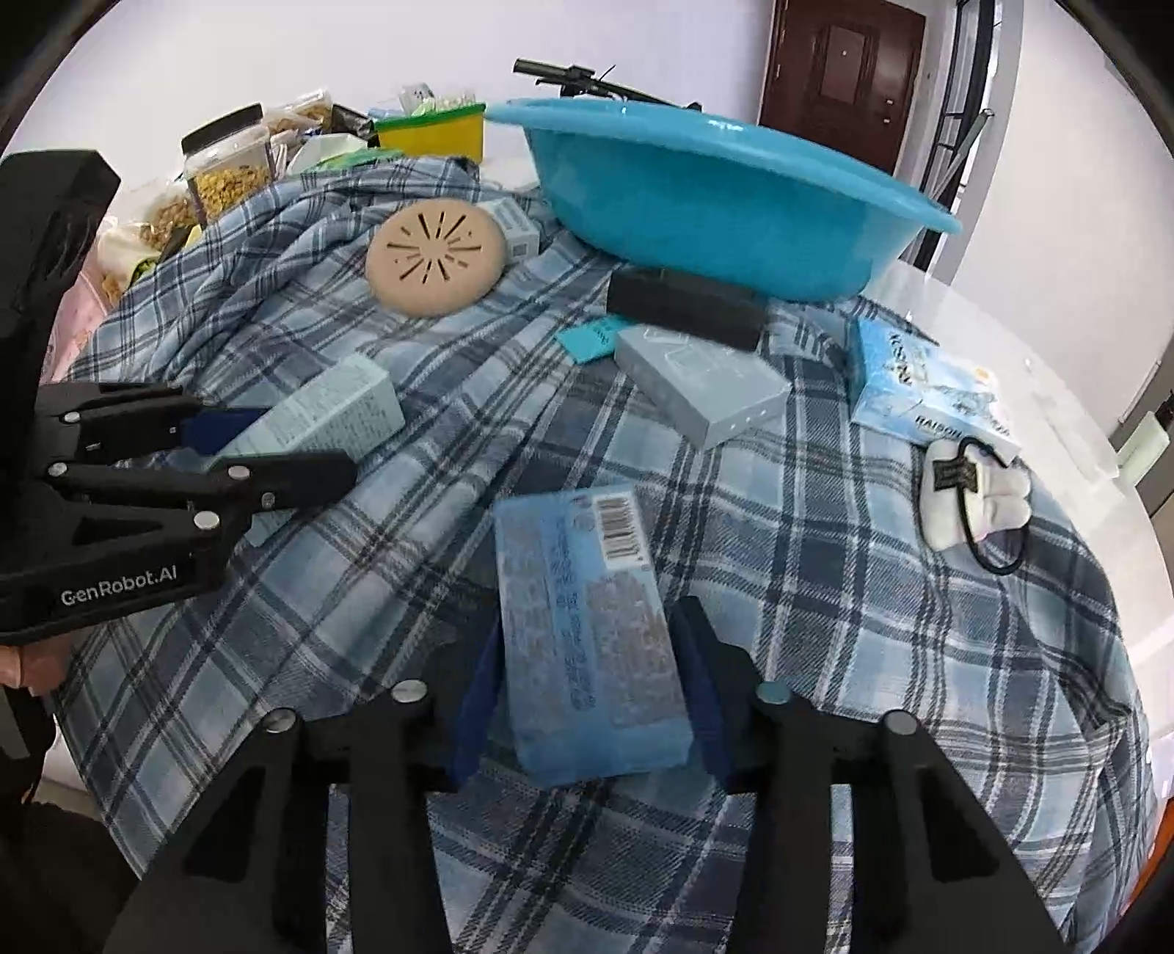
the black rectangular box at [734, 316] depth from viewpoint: 17.1 centimeters
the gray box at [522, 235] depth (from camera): 24.7 centimeters
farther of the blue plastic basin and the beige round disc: the beige round disc
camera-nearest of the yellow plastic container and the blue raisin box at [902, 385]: the blue raisin box
